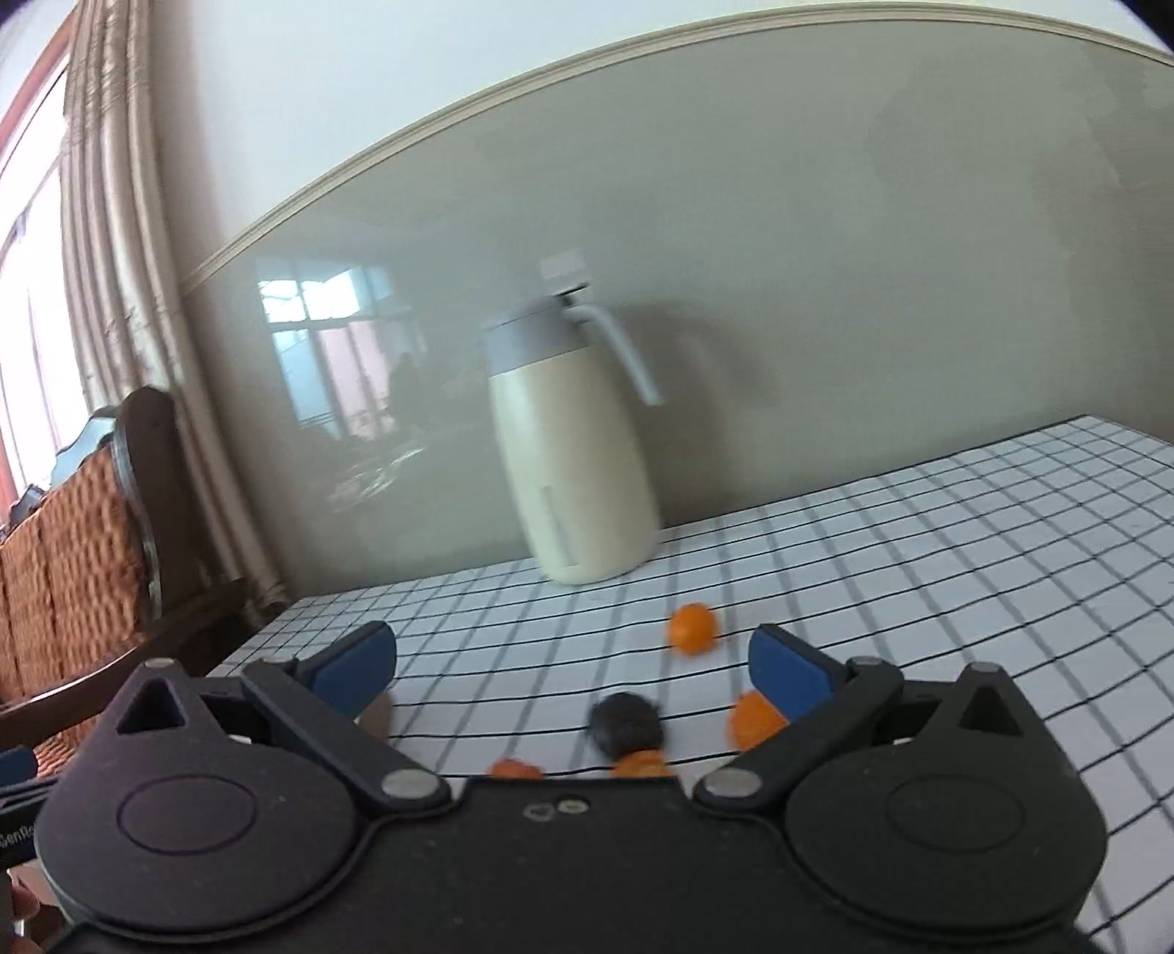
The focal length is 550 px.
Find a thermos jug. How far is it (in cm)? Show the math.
Location: (569, 448)
Edges: (541, 300), (625, 572)
Size in the image = √((625 − 541)² + (572 − 300)²) = 285 px
Physical size ≈ 26.8 cm
Depth = focal length × physical size ÷ size in the image = 550 × 26.8 ÷ 285 = 51.7 cm
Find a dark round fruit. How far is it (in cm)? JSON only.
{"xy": [626, 725], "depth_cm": 27.5}
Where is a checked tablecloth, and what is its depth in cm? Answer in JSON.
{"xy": [954, 573], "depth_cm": 32.6}
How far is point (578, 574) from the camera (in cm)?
52.5
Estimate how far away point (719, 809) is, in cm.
5.3
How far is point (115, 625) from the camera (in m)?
0.62
